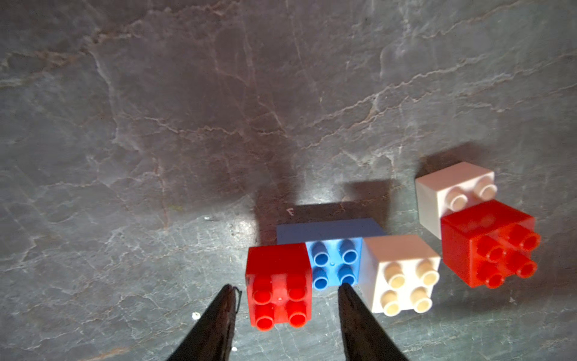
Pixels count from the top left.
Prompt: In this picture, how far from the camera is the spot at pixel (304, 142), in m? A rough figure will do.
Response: Somewhere near 0.11 m.

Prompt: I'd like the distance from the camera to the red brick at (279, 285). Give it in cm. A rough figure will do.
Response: Roughly 9 cm.

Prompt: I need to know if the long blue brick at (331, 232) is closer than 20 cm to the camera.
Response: yes

